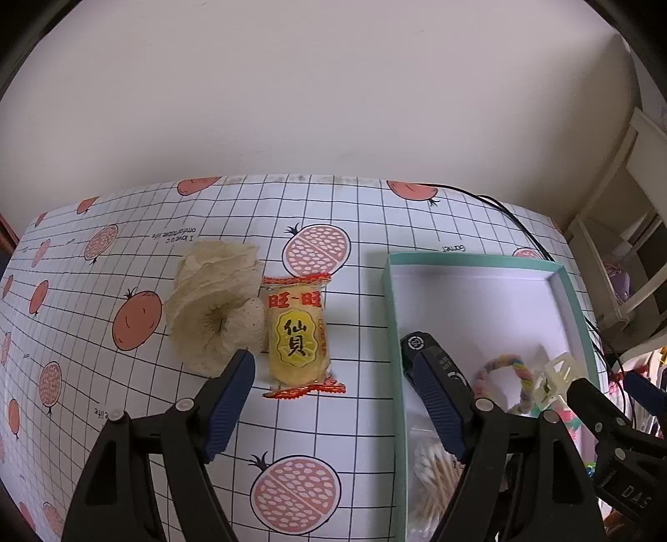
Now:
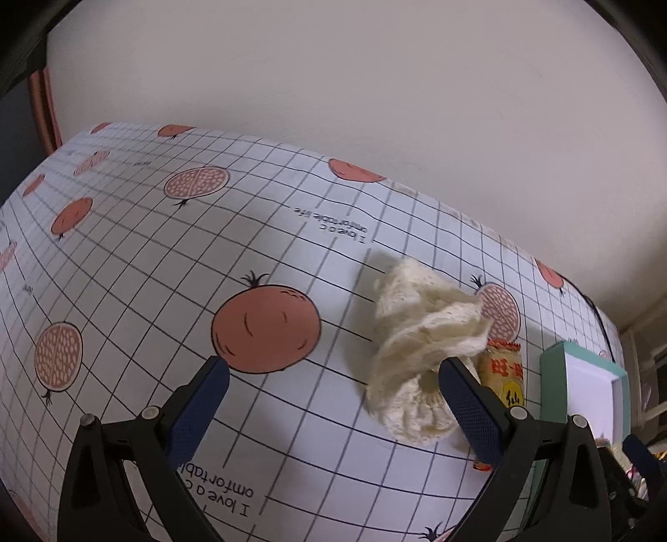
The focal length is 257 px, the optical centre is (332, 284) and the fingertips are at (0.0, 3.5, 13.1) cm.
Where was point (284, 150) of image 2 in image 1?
[149, 191]
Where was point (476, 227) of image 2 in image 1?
[303, 180]
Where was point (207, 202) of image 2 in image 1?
[106, 254]
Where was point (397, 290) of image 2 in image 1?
[185, 268]
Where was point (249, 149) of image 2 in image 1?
[129, 201]
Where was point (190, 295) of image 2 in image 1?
[102, 317]
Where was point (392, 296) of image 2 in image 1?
[182, 274]
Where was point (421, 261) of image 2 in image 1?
[235, 235]
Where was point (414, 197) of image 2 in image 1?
[241, 183]
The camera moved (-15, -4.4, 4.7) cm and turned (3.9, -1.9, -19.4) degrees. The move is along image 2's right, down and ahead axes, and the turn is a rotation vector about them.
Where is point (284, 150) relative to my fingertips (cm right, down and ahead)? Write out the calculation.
In image 1: (149, 191)
Lens distortion: too large to triangulate
Estimated depth ≈ 27.1 cm
Right of the camera ≈ -5.7 cm
Down from the camera ≈ -15.9 cm
From the fingertips = (right, down, depth) − fingertips = (-5.7, -15.9, 27.1) − (0.0, 3.5, 13.1) = (-5.7, -19.4, 14.0) cm
Would the fingertips close on that exact spot? no
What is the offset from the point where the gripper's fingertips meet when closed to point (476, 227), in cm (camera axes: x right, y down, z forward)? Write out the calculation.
In image 1: (303, 180)
Lens distortion: too large to triangulate
Estimated depth ≈ 25.9 cm
Right of the camera ≈ 16.7 cm
Down from the camera ≈ -6.7 cm
From the fingertips = (right, down, depth) − fingertips = (16.7, -6.7, 25.9) − (0.0, 3.5, 13.1) = (16.7, -10.2, 12.8) cm
Would the fingertips close on that exact spot? no
